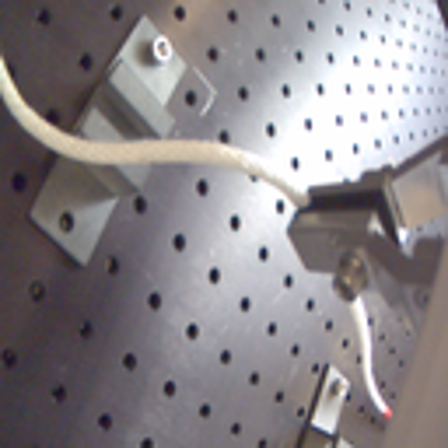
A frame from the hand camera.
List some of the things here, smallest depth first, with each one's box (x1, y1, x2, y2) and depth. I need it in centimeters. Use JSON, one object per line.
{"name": "silver metal bracket", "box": [32, 18, 217, 266], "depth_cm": 14.0}
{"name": "metal screw", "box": [150, 35, 172, 66], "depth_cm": 16.2}
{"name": "silver metal bracket", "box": [301, 364, 350, 448], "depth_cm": 23.4}

